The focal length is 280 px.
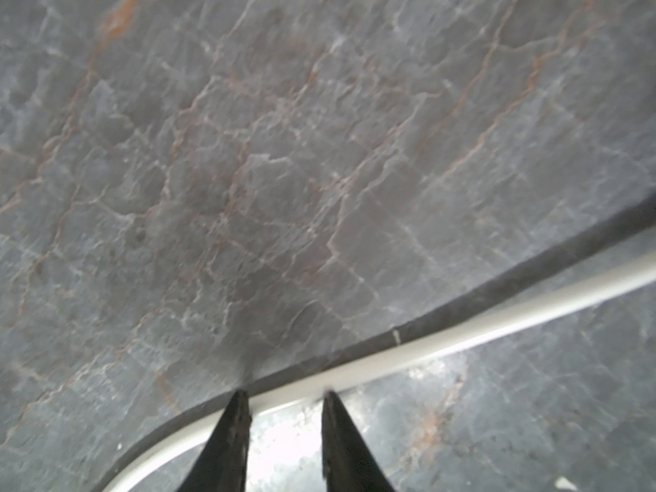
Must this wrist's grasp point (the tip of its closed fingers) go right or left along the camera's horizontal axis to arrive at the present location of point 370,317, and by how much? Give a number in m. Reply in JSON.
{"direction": "right", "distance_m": 0.030}

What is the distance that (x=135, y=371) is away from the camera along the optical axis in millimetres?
93

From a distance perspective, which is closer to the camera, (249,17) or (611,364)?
(249,17)

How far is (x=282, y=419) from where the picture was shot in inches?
4.04

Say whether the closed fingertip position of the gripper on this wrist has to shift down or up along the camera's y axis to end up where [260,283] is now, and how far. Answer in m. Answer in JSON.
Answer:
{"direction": "up", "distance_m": 0.038}

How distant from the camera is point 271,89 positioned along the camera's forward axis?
8.5cm

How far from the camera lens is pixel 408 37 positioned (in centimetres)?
8.9

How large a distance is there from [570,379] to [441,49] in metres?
0.115

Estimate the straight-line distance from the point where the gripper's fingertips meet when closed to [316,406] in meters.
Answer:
0.016

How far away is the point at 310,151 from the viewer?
0.090 m

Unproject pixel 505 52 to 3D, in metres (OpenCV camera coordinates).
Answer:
(0.053, -0.055, 0.093)

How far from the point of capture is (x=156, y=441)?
0.098m

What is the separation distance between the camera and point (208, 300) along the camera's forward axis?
9.3 cm

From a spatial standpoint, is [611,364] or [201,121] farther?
[611,364]

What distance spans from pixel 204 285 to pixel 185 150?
0.043 meters

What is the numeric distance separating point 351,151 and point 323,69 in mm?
25

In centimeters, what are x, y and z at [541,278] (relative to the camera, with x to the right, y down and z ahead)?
(7.1, 1.0, 10.6)

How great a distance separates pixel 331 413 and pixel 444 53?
107 mm

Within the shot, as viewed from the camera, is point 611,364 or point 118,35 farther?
point 611,364

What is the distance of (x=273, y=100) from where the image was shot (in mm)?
86

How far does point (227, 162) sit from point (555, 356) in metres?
0.131

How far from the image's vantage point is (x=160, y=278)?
0.089 m

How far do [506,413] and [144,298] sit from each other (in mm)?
138

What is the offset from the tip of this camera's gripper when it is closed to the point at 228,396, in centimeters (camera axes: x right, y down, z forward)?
(-2.2, 0.3, 0.6)

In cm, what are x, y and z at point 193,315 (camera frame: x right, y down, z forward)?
(-4.9, 2.4, 9.3)
